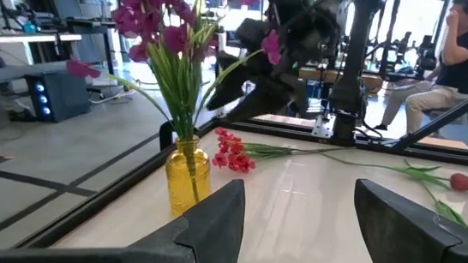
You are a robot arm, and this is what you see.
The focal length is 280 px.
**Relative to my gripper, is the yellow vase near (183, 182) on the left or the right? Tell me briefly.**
Aligning the TCP with the yellow vase near (183, 182) requires a shift to the left.

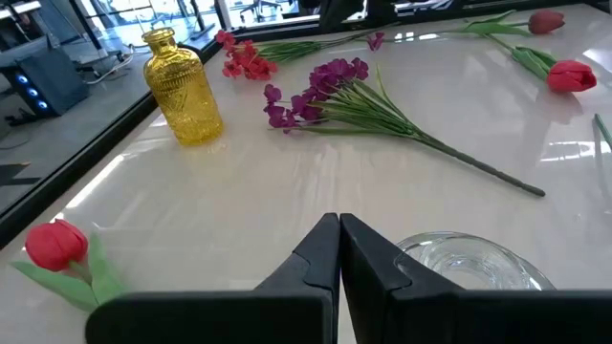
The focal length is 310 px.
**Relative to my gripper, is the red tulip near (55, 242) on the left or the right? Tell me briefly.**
Aligning the TCP with the red tulip near (55, 242) requires a shift to the left.

